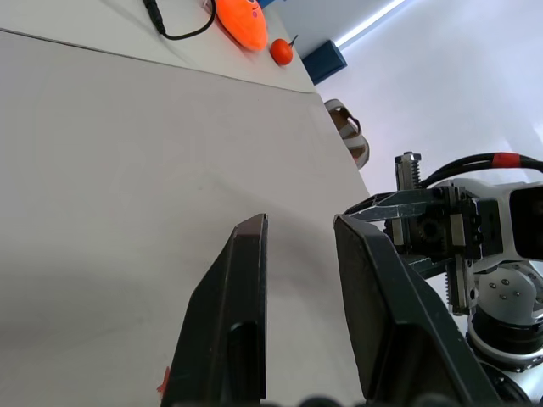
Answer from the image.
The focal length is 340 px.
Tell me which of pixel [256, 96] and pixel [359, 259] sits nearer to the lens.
Weighing pixel [256, 96] against pixel [359, 259] for camera distance, the nearer is pixel [359, 259].

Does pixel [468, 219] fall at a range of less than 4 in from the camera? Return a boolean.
false

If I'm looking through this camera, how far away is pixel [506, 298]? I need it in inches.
The distance from the camera to pixel [506, 298] is 12.0 in.

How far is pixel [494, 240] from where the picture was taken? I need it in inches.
Pixel [494, 240] sits 7.8 in from the camera.

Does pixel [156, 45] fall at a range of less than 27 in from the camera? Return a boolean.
true

